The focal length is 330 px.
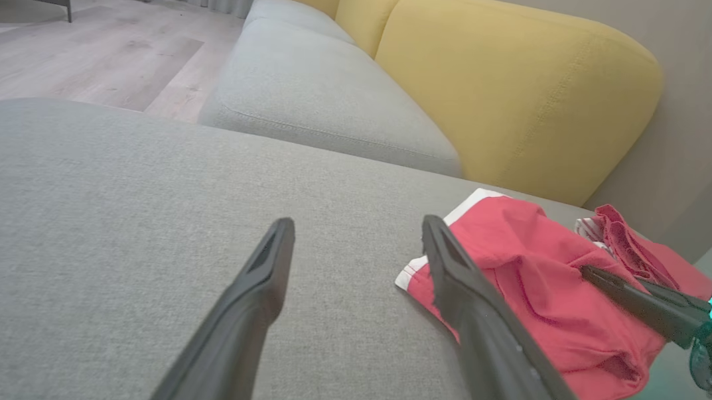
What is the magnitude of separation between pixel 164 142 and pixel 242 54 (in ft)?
1.908

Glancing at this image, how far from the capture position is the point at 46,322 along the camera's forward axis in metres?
0.167

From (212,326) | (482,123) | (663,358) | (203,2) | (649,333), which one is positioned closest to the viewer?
(212,326)

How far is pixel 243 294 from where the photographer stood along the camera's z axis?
76mm

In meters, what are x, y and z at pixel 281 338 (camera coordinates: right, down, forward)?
(-0.046, 0.086, 0.200)

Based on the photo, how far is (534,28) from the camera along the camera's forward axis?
2.257 ft

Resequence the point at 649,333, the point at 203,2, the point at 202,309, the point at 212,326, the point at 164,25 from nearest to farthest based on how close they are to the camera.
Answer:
1. the point at 212,326
2. the point at 202,309
3. the point at 649,333
4. the point at 164,25
5. the point at 203,2

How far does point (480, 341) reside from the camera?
0.068m

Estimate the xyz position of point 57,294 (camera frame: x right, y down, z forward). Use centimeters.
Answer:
(-17.1, 5.5, 17.9)

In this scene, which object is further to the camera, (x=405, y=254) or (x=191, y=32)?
(x=191, y=32)

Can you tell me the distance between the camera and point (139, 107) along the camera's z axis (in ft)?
3.725

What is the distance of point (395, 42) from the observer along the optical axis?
1.346m

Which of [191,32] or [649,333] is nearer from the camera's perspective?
[649,333]

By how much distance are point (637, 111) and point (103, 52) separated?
1.965 meters

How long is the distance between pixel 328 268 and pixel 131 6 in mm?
3007

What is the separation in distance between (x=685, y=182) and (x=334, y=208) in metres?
0.759

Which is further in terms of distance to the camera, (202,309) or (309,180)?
(309,180)

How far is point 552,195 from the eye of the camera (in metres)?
0.745

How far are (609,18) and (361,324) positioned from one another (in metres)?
1.063

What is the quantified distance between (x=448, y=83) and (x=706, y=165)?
1.929 feet

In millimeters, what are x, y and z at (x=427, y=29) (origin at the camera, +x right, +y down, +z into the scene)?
(245, -582, 1095)

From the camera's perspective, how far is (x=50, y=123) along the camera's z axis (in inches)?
12.47

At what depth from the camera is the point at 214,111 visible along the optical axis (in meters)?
0.579
